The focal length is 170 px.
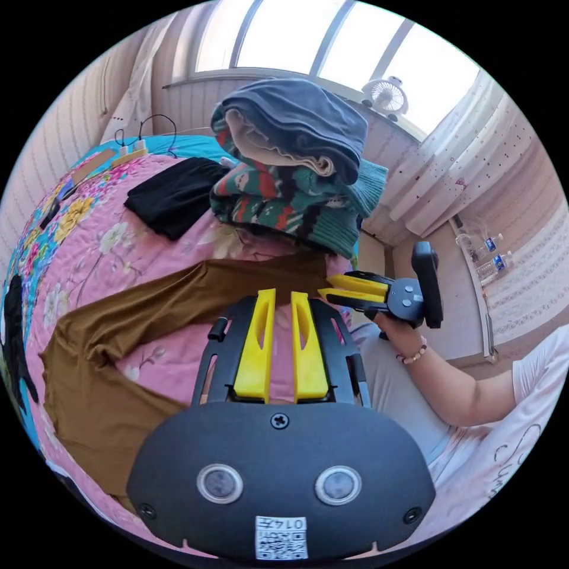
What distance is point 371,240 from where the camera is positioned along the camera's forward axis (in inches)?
54.13

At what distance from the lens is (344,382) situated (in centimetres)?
6.3

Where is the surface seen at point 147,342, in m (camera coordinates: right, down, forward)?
(-0.233, 0.087, 0.213)

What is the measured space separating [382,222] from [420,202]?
1.330 ft

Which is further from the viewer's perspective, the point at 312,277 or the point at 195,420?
the point at 312,277

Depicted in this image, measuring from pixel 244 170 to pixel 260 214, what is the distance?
0.088m

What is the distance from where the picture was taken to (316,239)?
0.254m

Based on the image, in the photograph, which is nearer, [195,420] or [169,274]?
[195,420]

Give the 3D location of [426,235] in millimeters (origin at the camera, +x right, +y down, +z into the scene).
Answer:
(1045, -415, 948)

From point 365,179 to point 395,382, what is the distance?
384 mm

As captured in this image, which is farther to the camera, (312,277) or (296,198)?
(312,277)

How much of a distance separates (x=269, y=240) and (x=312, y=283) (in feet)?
0.423

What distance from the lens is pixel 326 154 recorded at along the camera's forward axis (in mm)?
156

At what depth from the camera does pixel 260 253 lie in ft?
1.087

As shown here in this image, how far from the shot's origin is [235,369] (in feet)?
0.218

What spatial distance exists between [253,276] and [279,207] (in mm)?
131

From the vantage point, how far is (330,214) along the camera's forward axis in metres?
0.252

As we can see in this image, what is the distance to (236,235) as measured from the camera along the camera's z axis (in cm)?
33.2

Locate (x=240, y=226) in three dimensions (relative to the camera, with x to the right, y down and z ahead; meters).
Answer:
(-0.102, -0.141, 0.342)

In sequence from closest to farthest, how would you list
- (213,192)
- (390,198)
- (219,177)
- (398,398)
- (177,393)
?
(177,393) < (398,398) < (213,192) < (219,177) < (390,198)

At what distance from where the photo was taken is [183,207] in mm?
302

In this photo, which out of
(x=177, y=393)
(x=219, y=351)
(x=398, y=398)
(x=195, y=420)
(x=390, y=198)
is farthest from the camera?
(x=390, y=198)

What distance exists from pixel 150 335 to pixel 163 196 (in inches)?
12.51
